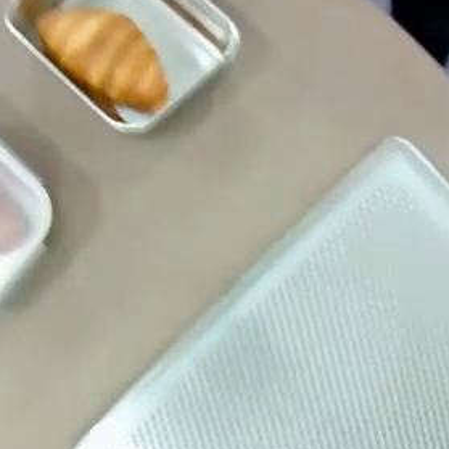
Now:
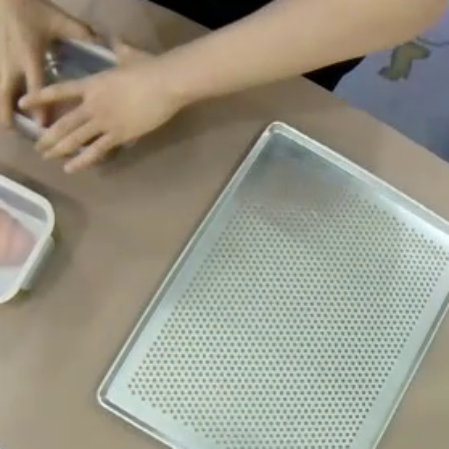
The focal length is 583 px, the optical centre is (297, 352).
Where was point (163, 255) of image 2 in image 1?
[195, 287]
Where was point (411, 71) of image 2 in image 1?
out of view
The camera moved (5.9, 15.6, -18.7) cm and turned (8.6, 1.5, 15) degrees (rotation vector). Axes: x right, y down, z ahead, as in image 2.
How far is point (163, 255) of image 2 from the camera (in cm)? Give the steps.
Match in image 1: (195, 287)
Lens distortion: small
Without the rotation = (195, 287) rotated by (-8.6, -1.5, -15) degrees = (178, 404)
Shift in y = 404 - 255 = 149 px
Pixels from centre = 404 - 352 = 52 px
Depth = (focal length * move down - pixels from centre * move ahead) / shift = (583 * 15.6 - 52 * (-18.7)) / 149 = (9094.8 - (-972.4)) / 149 = 10067.2 / 149 = 67.6 cm
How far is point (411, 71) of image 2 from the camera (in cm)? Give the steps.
Match in image 1: out of view, so can't triangulate
Estimated depth: about 171.6 cm
